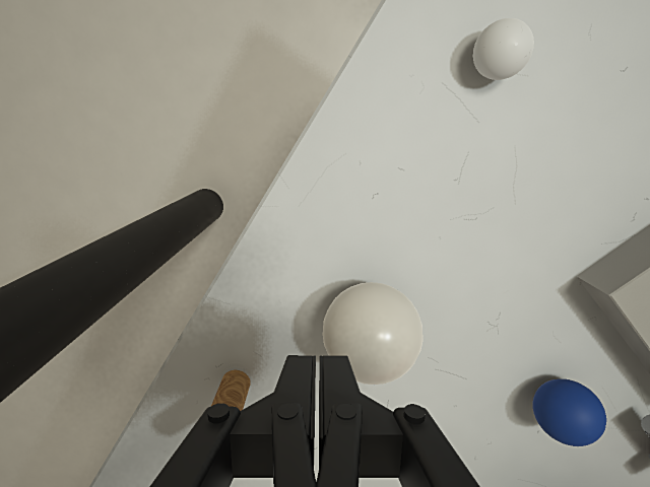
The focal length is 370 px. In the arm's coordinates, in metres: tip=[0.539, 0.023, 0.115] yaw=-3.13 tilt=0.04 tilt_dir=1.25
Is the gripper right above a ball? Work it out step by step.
Ball: pixel (374, 332)
Going straight down, the gripper lands at: (321, 245)
Gap right in the picture ≈ 0.027 m
Gap up in the picture ≈ -0.028 m
Picture right, in the arm's axes = (cos(yaw), sin(yaw)) = (cos(-3.13), sin(-3.13)) = (-1.000, -0.012)
Picture up, in the arm's axes = (-sin(yaw), cos(yaw)) = (0.012, -1.000)
Move = gap right × picture right + gap up × picture up = 0.027 × (-1.000, -0.012) + (-0.028) × (0.012, -1.000) = (-0.027, 0.028) m
Goal = tip + move = (0.539, 0.023) + (-0.027, 0.028) = (0.512, 0.051) m
Distance to move = √((-0.027)² + 0.028²) = 0.039 m
Lined up (within 0.02 m)? 0.039 ≥ 0.02, so no
